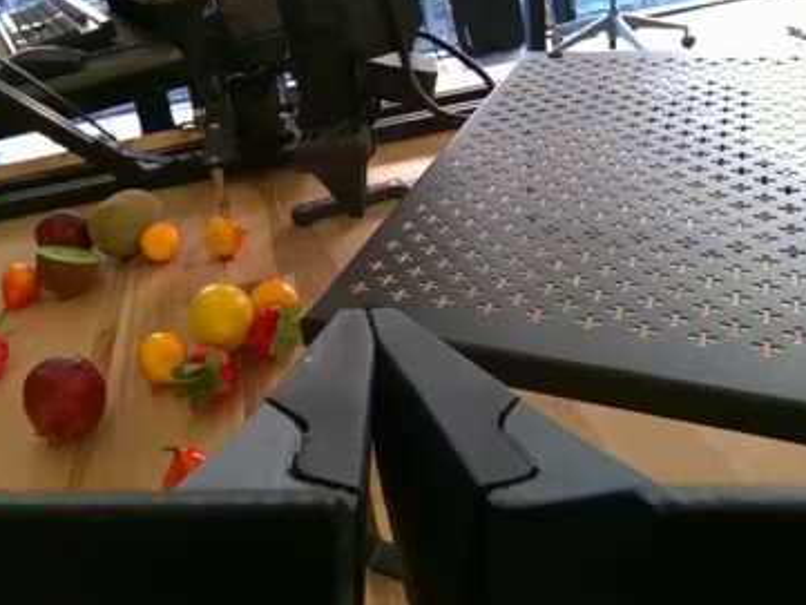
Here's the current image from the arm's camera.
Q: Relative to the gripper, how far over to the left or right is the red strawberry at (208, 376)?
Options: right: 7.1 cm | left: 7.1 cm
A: left: 7.1 cm
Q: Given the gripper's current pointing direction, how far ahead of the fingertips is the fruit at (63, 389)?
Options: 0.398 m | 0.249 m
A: 0.249 m
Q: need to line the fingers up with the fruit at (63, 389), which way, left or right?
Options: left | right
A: left
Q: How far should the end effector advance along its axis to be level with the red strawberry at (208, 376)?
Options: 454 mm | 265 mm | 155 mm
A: 265 mm
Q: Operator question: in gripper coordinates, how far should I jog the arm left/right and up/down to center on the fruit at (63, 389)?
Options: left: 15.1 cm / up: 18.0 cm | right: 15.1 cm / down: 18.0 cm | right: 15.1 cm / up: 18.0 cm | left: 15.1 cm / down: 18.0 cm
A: left: 15.1 cm / down: 18.0 cm
